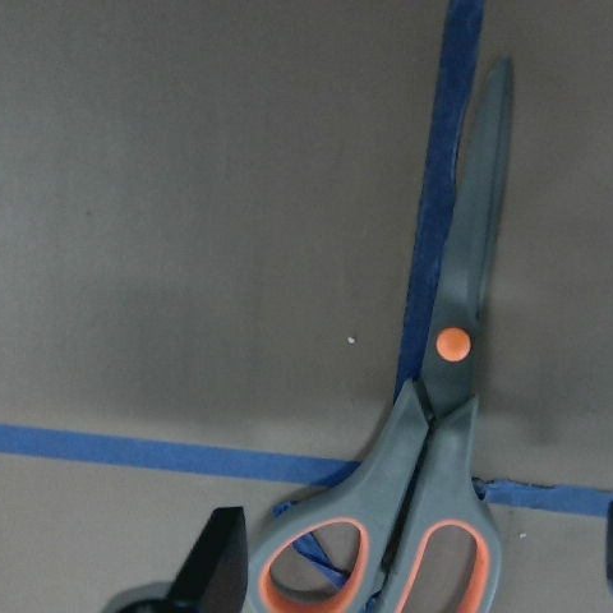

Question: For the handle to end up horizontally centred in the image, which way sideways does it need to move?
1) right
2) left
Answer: 2

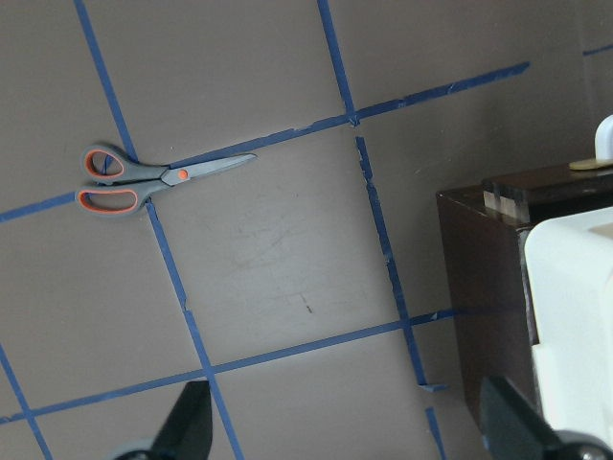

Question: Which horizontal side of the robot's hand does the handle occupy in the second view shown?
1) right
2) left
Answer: 2

